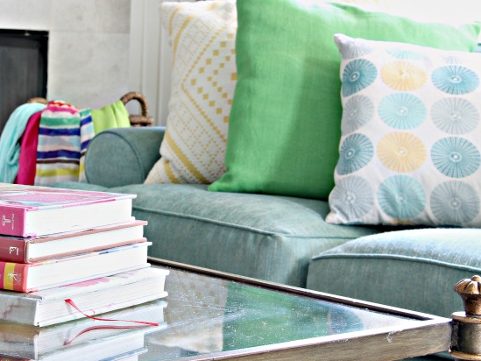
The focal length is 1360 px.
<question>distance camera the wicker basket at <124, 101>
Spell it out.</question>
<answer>Four hundred eighty-one centimetres</answer>
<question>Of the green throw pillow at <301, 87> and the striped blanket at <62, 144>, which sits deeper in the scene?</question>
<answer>The striped blanket</answer>
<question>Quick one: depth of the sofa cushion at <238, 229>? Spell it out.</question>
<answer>Two hundred eighty centimetres</answer>
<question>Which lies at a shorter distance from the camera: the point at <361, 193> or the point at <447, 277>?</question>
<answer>The point at <447, 277></answer>
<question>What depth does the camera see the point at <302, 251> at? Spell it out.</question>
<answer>Two hundred seventy-five centimetres</answer>
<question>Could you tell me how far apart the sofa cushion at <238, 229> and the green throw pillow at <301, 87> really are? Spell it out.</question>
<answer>Forty-seven centimetres</answer>
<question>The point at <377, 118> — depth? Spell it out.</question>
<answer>Two hundred ninety-three centimetres</answer>
